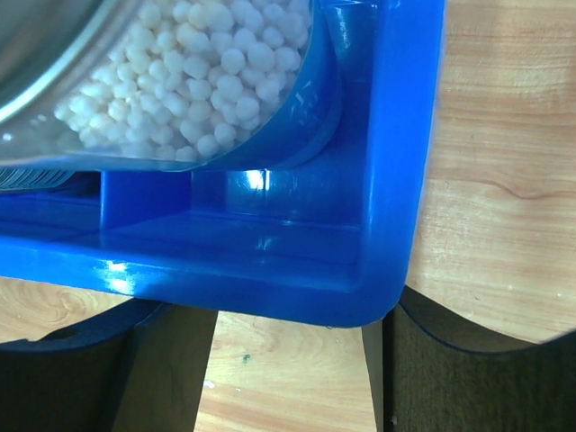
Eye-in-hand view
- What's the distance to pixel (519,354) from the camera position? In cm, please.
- Looks like 4.0 centimeters.
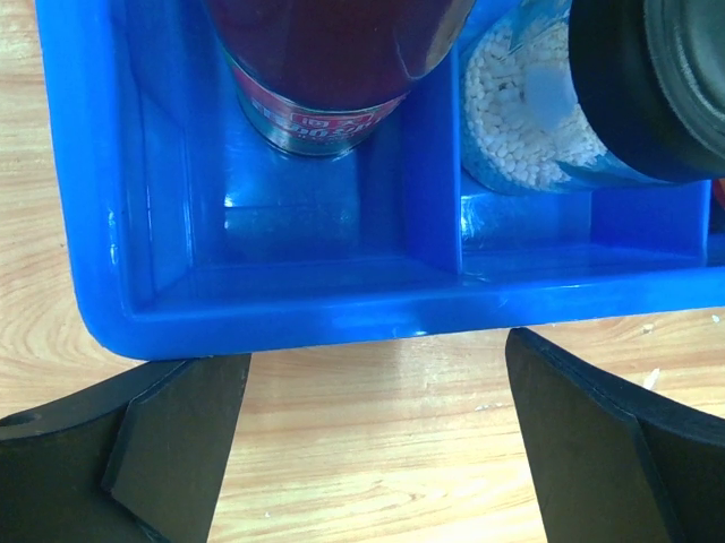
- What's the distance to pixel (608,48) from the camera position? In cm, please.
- Looks like 9.3 centimeters.
